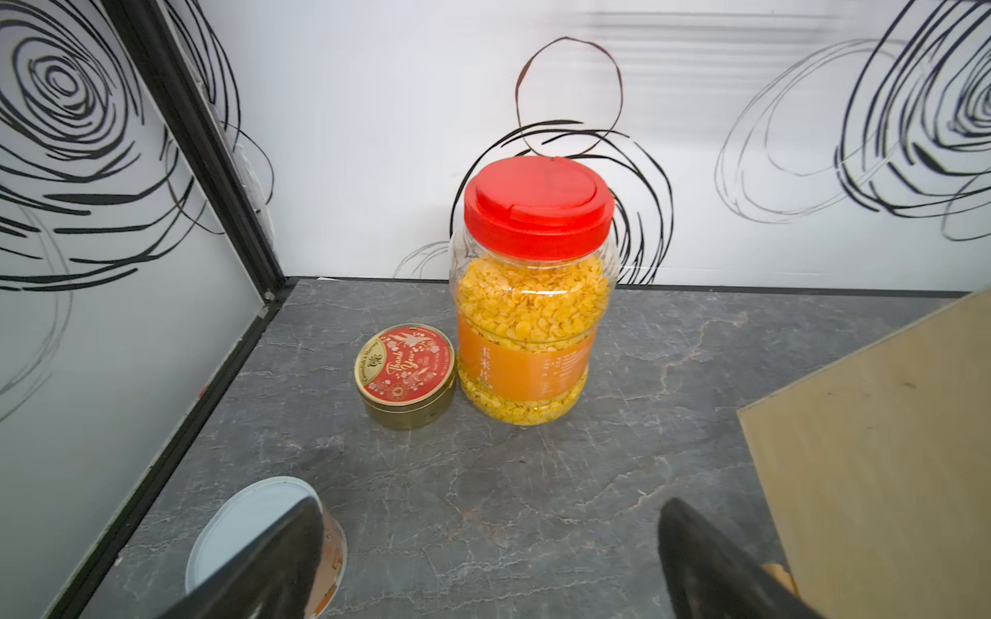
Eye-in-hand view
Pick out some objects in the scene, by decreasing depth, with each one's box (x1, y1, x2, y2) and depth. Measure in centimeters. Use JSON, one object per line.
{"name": "plastic jar with red lid", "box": [450, 156, 619, 426], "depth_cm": 23.8}
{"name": "canister with white lid", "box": [185, 476, 347, 619], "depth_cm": 22.5}

